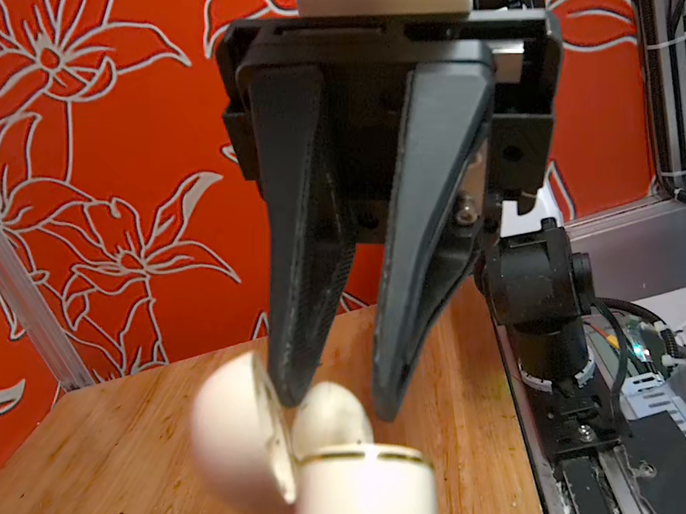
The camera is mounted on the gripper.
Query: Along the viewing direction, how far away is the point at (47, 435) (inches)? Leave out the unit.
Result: 30.9
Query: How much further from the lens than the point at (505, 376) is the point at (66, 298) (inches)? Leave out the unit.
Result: 15.1
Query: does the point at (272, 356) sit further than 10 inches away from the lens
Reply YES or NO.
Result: NO
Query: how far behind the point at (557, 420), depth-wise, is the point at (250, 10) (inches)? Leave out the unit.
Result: 10.0
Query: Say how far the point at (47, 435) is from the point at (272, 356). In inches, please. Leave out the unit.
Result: 32.4
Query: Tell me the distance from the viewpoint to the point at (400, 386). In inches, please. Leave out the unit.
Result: 4.6
